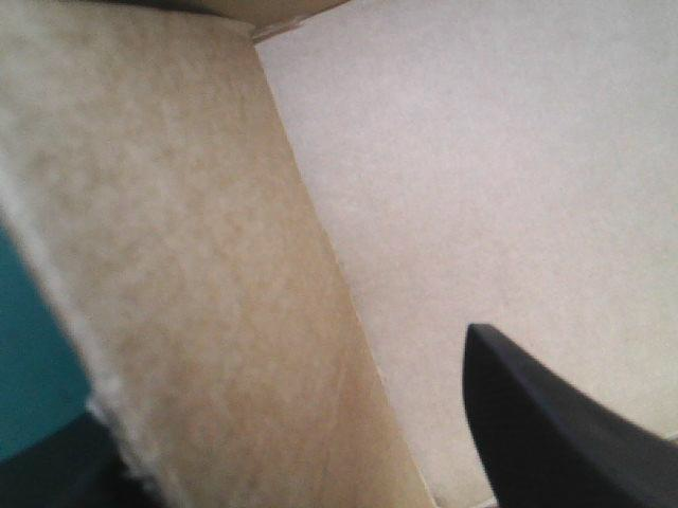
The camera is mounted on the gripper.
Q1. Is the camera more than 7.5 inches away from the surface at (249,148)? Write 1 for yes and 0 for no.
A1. 0

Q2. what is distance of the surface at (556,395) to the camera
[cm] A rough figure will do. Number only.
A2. 9

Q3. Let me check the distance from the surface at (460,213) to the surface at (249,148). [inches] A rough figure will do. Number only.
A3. 3

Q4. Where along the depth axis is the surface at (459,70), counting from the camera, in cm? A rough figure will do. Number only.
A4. 15

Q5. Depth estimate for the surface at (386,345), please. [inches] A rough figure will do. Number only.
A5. 7

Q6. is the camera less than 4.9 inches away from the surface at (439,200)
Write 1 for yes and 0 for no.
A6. 0

